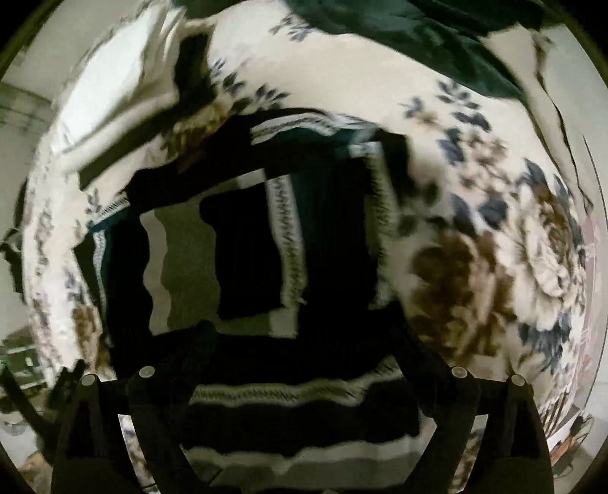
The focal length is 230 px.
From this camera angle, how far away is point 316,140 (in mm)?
163

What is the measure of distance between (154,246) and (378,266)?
7.29 inches

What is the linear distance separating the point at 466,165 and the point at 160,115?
1.008 feet

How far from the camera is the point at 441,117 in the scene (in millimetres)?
146

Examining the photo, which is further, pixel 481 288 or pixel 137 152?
pixel 137 152

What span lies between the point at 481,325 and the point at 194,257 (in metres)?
0.232

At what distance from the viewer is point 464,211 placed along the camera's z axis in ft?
0.465

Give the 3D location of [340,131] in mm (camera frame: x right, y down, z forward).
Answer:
(29, -97, 160)

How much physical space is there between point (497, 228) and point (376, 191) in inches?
4.23

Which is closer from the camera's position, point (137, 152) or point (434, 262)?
point (434, 262)

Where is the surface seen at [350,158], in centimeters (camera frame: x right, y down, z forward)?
(3.4, -7.1, 15.5)

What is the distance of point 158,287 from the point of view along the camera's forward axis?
0.174 meters

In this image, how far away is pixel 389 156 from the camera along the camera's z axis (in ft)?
0.495

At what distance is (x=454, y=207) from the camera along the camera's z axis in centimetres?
14.4

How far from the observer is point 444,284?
0.144 meters

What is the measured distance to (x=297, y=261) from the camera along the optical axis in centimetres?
15.7

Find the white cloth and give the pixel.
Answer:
(114,95)
